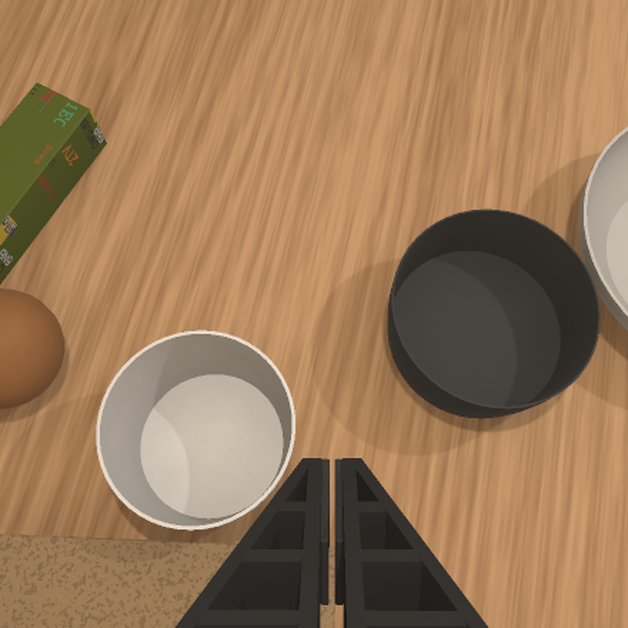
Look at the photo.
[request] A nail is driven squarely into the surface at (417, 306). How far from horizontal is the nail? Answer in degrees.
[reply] 90
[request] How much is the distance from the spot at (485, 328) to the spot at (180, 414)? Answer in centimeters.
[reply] 19.1
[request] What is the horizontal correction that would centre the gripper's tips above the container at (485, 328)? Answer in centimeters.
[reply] 15.1
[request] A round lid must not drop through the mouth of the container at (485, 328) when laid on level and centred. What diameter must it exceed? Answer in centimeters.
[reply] 11.3
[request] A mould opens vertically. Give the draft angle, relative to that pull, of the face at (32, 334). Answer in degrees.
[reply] 41
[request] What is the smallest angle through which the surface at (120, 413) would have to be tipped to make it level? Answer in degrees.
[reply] 85
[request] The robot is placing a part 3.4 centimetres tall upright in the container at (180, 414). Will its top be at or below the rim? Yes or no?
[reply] Yes.
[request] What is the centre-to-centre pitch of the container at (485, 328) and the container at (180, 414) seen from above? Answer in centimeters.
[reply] 17.2
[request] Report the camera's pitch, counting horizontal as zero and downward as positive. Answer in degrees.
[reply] 72
